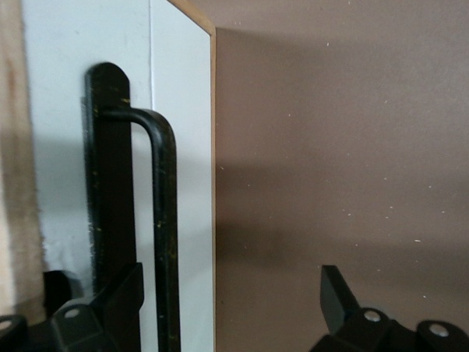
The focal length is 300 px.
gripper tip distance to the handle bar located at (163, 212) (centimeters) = 5.7
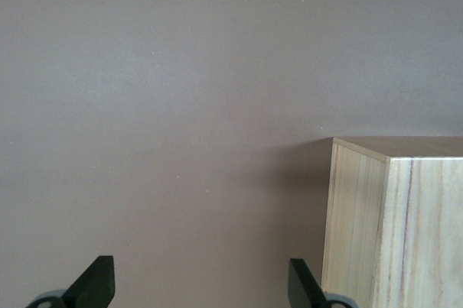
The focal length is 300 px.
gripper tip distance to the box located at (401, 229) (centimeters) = 35.3
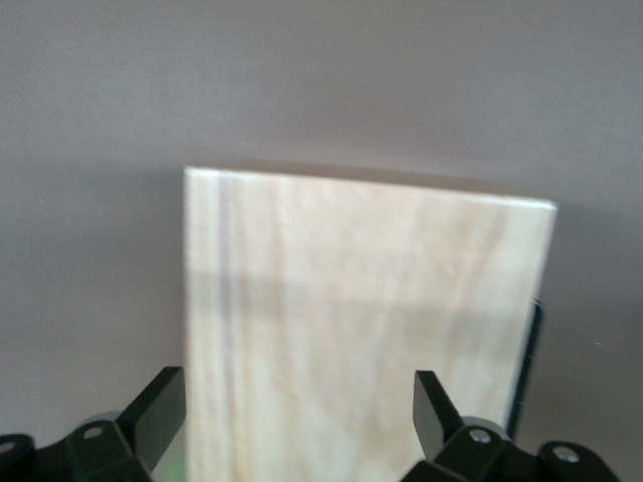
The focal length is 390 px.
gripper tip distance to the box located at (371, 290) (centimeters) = 13.5
